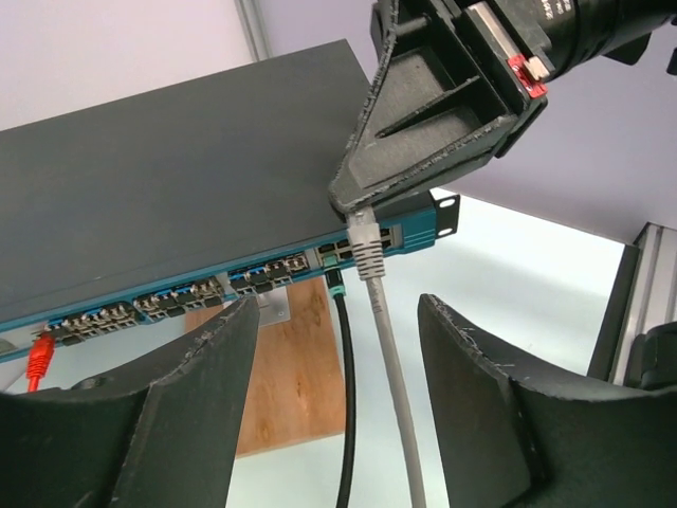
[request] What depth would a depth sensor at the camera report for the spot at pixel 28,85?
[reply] 20 inches
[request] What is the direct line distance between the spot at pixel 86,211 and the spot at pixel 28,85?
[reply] 12 inches
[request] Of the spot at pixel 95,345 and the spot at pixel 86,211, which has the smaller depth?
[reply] the spot at pixel 86,211
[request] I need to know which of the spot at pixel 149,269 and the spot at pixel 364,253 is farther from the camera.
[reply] the spot at pixel 149,269
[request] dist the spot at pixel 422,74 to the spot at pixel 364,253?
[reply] 3 inches
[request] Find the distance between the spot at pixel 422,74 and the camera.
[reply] 8 inches
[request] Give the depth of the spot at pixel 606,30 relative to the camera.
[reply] 8 inches
